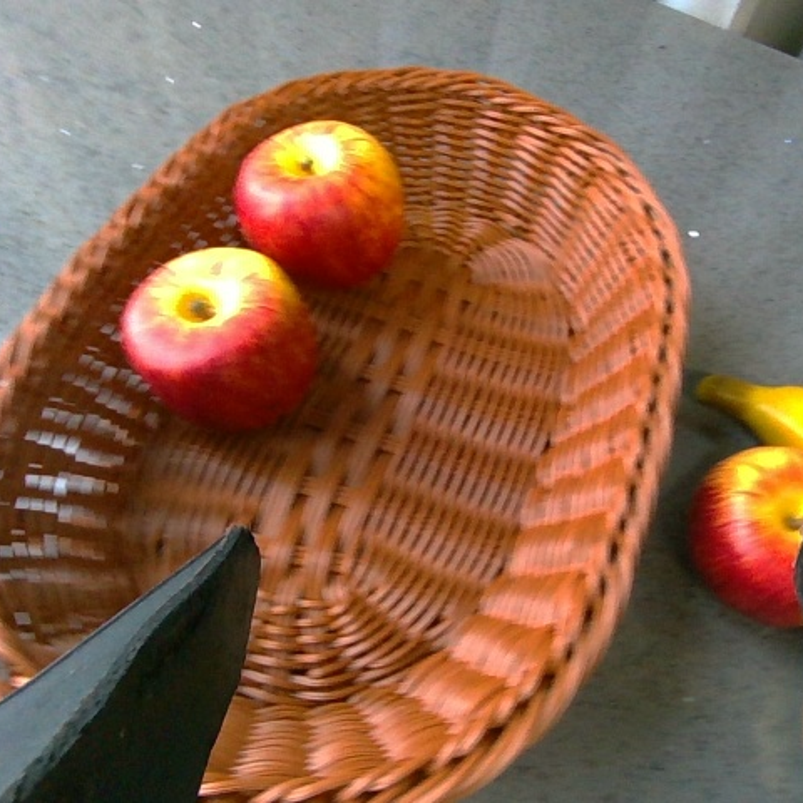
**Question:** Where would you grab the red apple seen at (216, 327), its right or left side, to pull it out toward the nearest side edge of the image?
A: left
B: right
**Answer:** A

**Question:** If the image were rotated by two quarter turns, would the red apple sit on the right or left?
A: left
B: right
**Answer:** B

